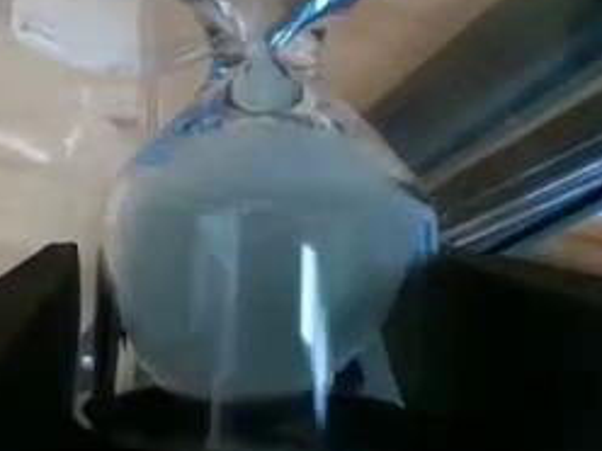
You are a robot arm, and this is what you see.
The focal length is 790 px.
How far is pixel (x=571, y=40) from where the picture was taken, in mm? Somewhere near 198 millimetres.
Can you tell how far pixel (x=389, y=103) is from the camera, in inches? Close to 8.6 inches.
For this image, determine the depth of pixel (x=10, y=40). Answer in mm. 178 millimetres from the camera.
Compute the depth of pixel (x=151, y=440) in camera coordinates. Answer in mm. It's 79 millimetres away.
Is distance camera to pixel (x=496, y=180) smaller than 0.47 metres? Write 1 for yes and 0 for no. 1
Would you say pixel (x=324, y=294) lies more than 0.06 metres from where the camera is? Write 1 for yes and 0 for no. 1
